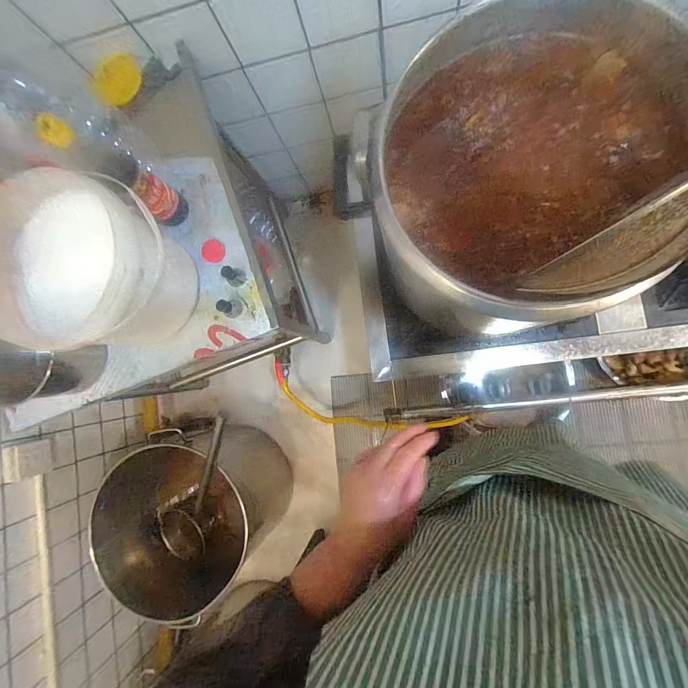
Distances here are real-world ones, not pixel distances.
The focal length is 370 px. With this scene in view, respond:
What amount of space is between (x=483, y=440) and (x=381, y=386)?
0.384 m

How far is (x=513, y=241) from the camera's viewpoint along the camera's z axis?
0.550 metres

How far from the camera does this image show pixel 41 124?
1.440 feet

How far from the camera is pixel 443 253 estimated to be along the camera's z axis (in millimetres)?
558

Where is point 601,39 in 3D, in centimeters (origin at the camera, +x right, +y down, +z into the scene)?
(37.4, -44.2, 53.0)

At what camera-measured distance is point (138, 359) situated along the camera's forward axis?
0.673 metres

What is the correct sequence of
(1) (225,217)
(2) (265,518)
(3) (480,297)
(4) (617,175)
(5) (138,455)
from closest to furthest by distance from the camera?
(3) (480,297), (4) (617,175), (1) (225,217), (5) (138,455), (2) (265,518)

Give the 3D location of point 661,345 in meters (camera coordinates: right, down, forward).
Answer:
(0.744, 0.003, 0.855)

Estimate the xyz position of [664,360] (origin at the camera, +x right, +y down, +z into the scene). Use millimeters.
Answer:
(959, 48, 1090)

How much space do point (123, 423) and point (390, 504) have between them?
4.291 ft

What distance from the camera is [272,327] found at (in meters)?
0.651

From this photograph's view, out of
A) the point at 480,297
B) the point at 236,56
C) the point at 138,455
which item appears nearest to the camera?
the point at 480,297

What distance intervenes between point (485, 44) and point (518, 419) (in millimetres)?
974

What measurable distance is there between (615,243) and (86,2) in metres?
0.963

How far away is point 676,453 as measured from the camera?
3.819ft

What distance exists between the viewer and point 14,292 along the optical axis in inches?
21.60

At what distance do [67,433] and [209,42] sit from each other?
1.109 m

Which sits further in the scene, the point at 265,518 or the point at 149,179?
the point at 265,518

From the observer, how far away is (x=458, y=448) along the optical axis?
3.831ft

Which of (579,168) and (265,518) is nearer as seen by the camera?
(579,168)

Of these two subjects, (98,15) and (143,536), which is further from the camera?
(143,536)

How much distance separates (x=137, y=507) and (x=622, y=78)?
5.103 feet

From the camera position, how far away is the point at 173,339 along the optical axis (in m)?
0.678
